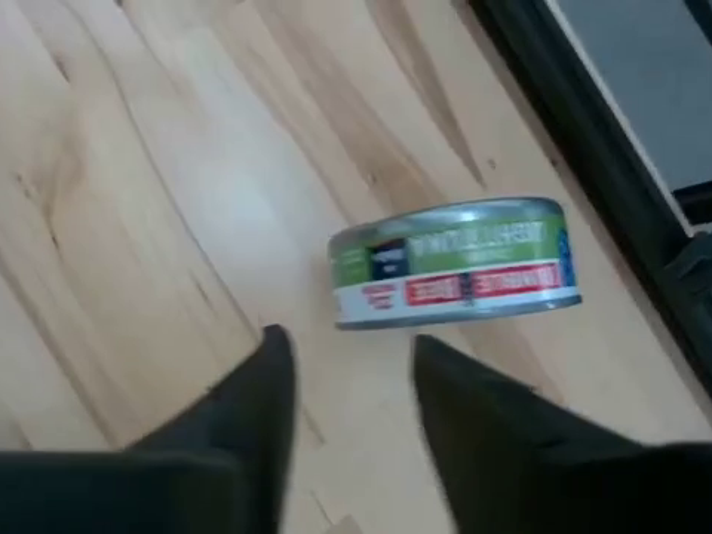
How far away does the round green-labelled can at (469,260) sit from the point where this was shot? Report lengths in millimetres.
I'd say 129 millimetres.
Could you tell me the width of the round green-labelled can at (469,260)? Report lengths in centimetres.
I'd put it at 3.1 centimetres.
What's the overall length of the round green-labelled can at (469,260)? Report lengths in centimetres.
Around 6.9 centimetres, longest side.
